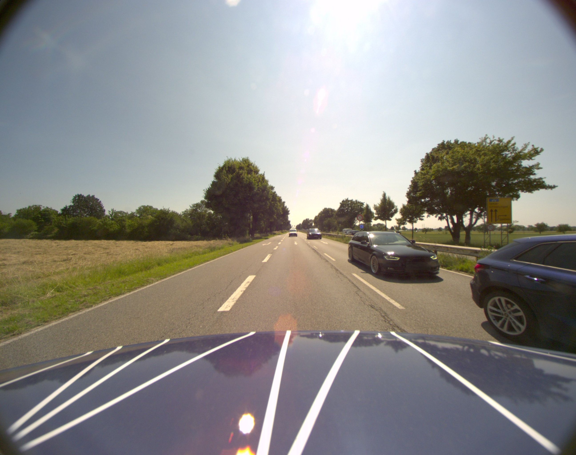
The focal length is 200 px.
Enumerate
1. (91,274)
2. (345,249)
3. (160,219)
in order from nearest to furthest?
(91,274)
(345,249)
(160,219)

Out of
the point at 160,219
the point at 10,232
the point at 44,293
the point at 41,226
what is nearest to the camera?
the point at 44,293

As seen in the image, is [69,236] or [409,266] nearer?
[409,266]

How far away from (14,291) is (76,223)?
2830 inches

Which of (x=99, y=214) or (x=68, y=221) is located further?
(x=99, y=214)

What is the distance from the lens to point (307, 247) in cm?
1855

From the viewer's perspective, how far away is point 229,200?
1151 inches

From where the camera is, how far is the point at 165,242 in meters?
43.9

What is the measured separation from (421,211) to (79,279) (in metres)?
36.3

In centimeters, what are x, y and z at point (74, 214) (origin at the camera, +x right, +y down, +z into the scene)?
(-6811, -467, 6418)

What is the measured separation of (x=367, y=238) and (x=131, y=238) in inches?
2473

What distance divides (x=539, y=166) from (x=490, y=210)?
6951mm

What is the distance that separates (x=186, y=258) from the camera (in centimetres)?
1246

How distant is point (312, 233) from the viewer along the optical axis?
30.7 m

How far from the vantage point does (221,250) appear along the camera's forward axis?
17.3m

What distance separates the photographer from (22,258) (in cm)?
2016

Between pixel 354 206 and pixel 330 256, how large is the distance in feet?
181

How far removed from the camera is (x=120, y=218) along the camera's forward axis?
54336 millimetres

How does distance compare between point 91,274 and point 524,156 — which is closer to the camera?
point 91,274

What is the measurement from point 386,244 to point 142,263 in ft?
35.3

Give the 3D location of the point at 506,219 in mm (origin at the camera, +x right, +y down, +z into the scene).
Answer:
(18461, -852, 17208)

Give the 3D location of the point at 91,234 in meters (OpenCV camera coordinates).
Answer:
(-53.54, 1.25, 54.91)

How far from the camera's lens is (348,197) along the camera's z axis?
66.8m
